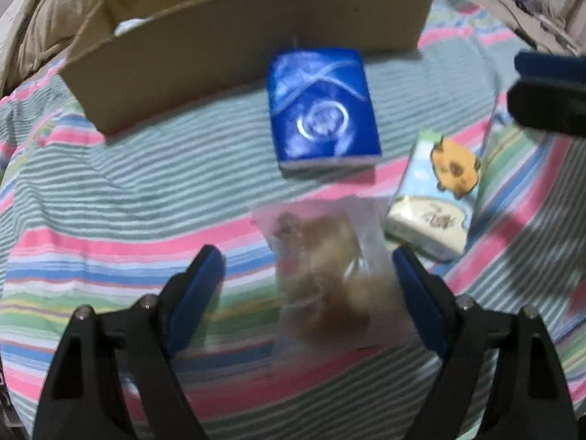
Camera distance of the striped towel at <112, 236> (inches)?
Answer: 4.1
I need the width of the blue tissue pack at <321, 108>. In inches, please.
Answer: 2.1
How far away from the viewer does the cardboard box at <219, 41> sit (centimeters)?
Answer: 11.7
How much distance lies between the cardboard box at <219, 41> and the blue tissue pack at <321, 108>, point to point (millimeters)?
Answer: 68
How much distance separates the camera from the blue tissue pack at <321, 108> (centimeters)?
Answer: 12.6
